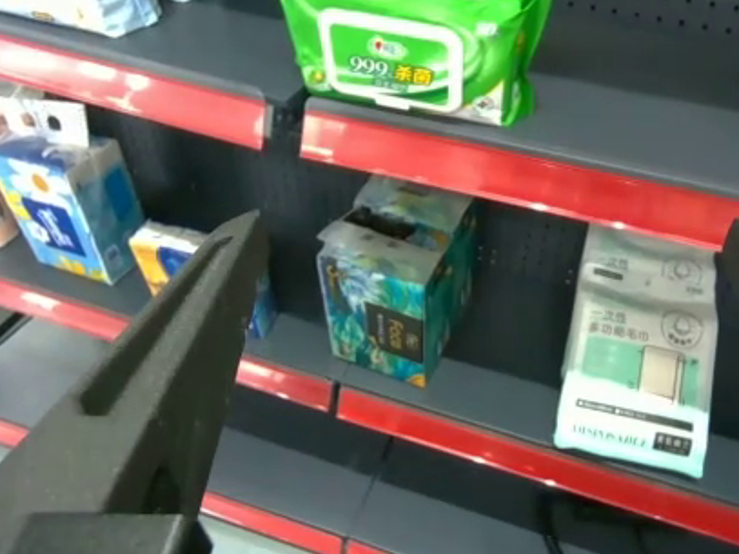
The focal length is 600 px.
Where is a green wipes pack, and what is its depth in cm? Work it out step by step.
Position in the image: (413, 35)
Edges: (289, 24), (532, 51)
Size in pixels = sqrt((532 - 289)^2 + (51 - 24)^2) = 244 px
Real size: about 18.6 cm
Depth = focal length * real size / size in pixels = 600 * 18.6 / 244 = 45.7 cm
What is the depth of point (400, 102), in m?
0.47
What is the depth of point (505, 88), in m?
0.45
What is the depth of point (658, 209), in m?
0.44
